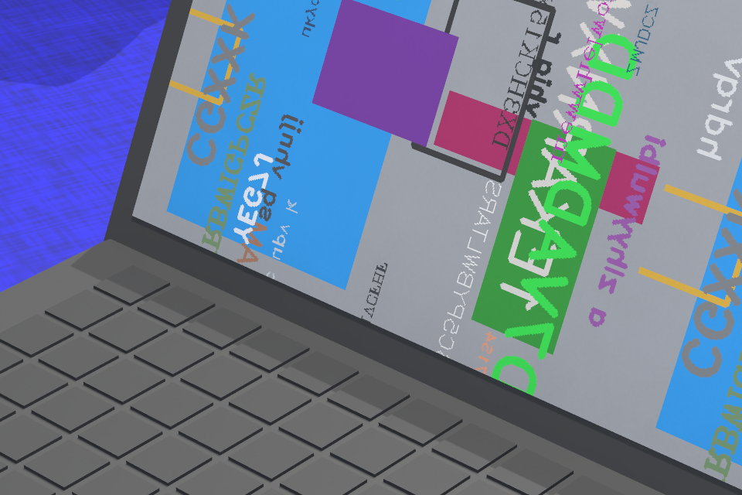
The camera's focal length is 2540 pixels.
depth reading for the spot at (78,242) (inches): 32
depth of the spot at (559,312) (inches): 27
depth at the spot at (593,21) (inches): 27
line length the spot at (326,309) to the spot at (593,21) (inches): 5
the spot at (164,209) depth from viewpoint (inches): 30
distance from the spot at (559,312) to the spot at (289,18) (inches): 5
the spot at (289,18) camera distance (inches): 29
the spot at (304,93) z distance from camera (inches): 29
